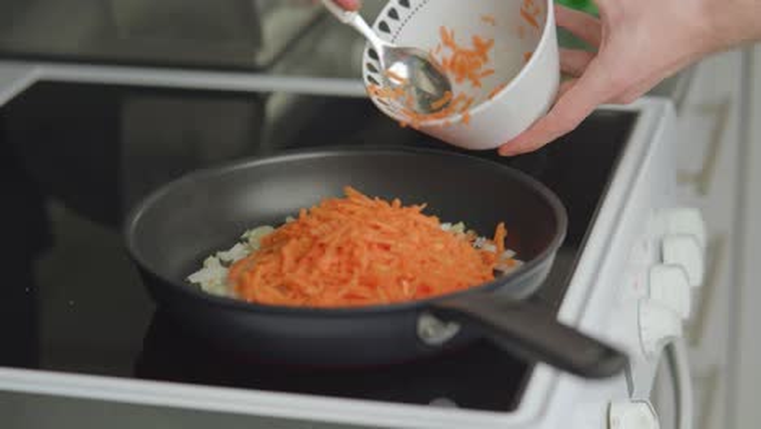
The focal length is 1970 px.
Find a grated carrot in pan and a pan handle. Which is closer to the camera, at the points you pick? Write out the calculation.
Grated carrot in pan: pixel (361, 255), depth ≈ 122.3 cm
Pan handle: pixel (532, 333), depth ≈ 108.2 cm
Compare the depths: 108.2 < 122.3
Closer: pan handle
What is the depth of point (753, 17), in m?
1.38
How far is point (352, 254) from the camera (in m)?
1.23
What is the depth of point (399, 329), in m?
1.17
